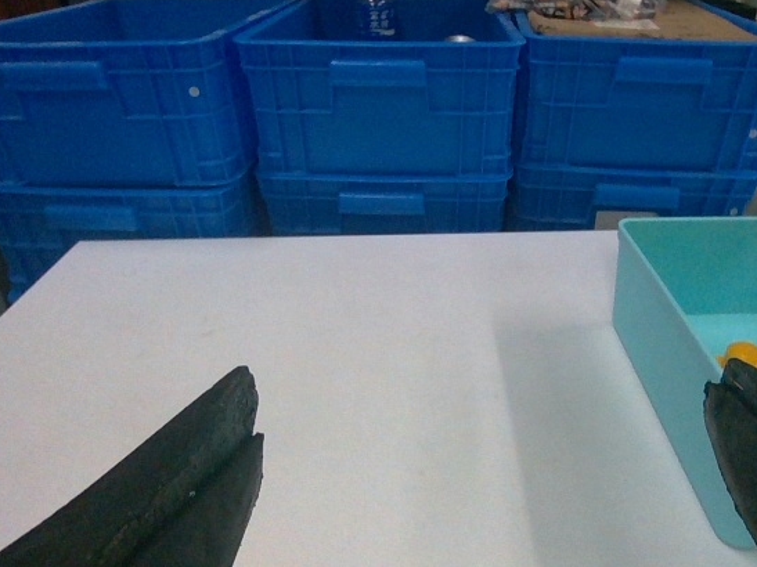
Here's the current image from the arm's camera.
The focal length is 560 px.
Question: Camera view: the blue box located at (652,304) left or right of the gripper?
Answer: right

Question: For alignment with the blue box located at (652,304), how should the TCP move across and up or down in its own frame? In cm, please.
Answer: right 14.4, then down 16.7

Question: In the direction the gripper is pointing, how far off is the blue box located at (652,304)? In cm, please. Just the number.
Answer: 24.8

